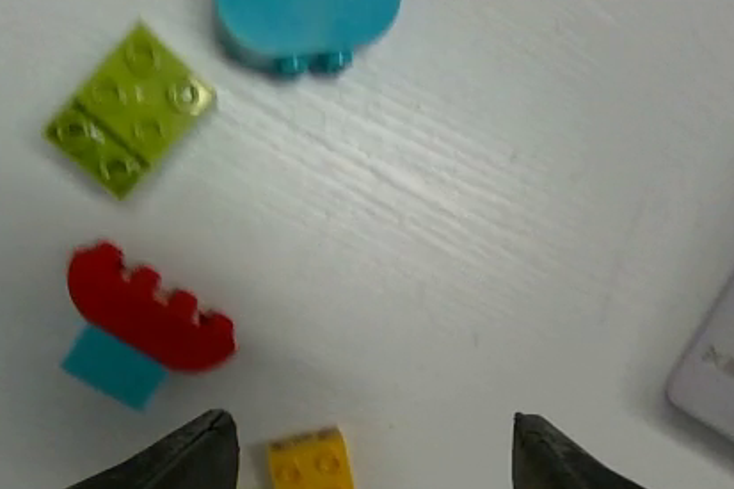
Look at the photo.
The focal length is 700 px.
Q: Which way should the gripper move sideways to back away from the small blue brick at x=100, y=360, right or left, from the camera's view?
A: Right
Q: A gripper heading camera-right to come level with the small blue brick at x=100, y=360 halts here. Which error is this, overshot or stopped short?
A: Overshot
